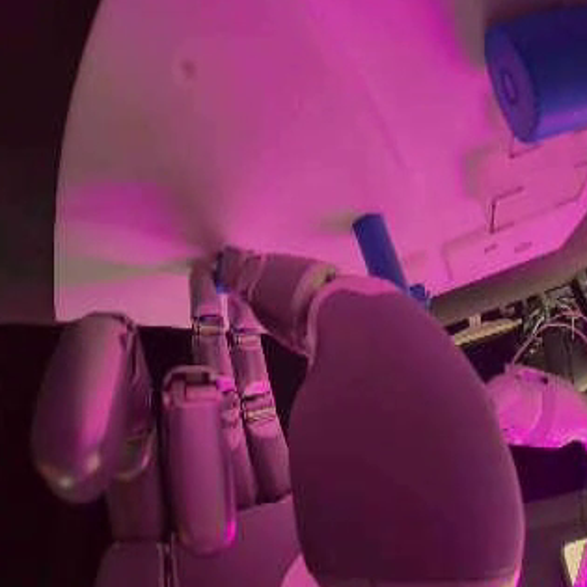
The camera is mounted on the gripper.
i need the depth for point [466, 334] The depth is 135.5 cm.
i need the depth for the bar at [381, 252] The depth is 12.2 cm.
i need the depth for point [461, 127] The depth is 9.1 cm.
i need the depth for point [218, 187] The depth is 10.2 cm.
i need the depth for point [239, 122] The depth is 7.9 cm.
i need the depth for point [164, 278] The depth is 15.4 cm.
